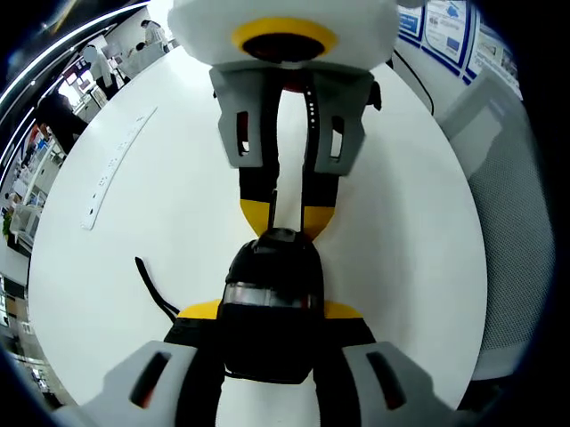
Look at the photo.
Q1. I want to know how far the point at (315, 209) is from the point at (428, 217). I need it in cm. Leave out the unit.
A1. 14.1

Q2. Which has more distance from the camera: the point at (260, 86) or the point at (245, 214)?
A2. point at (245, 214)

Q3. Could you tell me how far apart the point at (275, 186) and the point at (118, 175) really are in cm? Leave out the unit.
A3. 28.7

